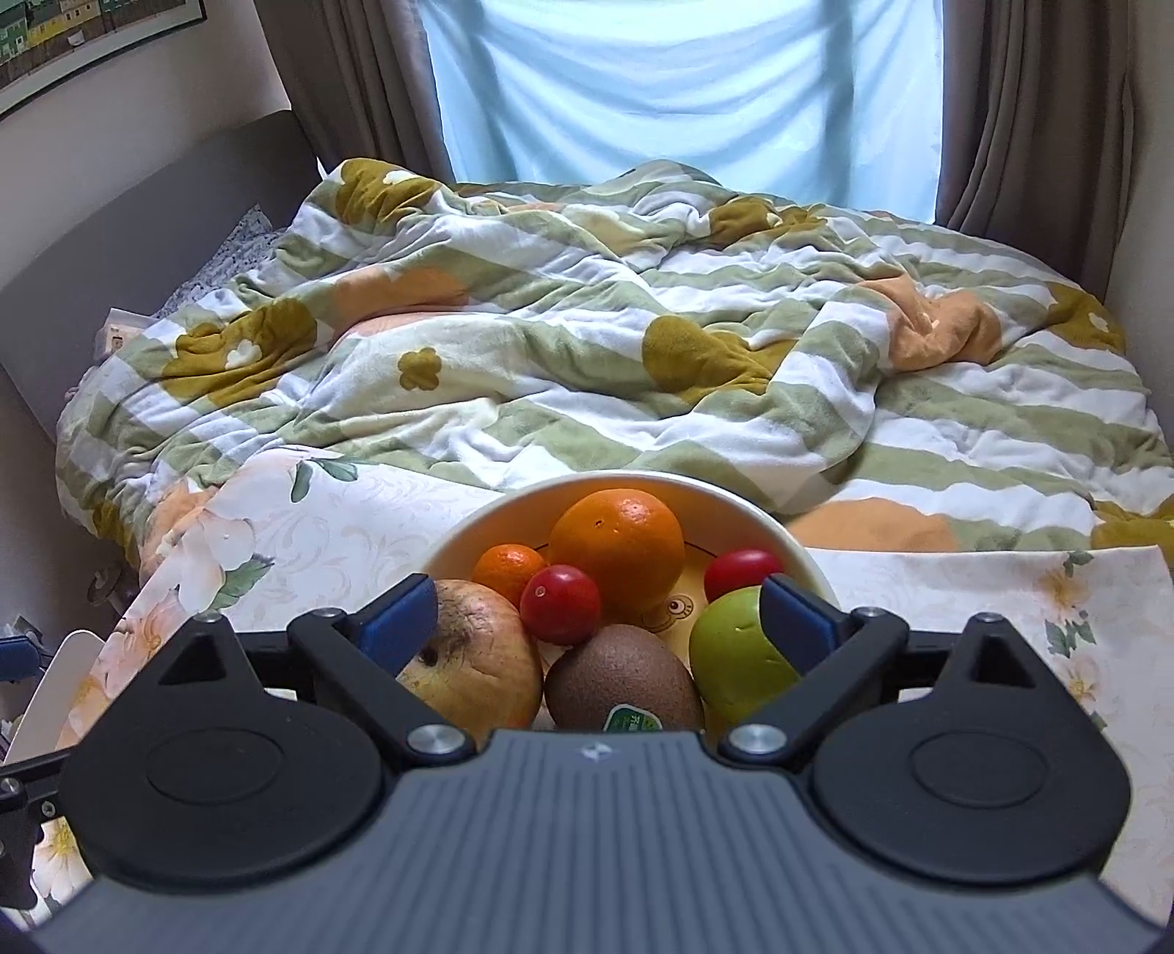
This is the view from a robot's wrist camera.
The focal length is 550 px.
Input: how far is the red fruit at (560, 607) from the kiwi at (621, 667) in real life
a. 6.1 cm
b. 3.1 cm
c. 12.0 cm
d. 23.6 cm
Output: b.
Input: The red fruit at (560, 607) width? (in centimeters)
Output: 3.0 cm
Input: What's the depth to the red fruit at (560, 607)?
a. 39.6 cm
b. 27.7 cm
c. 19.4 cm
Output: c.
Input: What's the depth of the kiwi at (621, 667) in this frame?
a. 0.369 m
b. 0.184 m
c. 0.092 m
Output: b.
